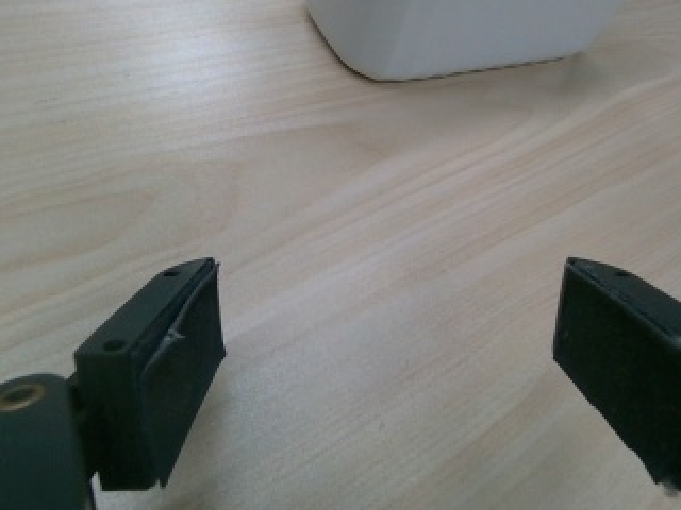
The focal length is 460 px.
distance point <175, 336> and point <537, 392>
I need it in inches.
4 inches
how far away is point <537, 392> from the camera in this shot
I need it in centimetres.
13 centimetres
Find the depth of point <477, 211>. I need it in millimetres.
165 millimetres
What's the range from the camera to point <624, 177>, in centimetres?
19 centimetres
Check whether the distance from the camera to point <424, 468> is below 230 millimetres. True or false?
true
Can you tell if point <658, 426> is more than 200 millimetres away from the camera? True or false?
false
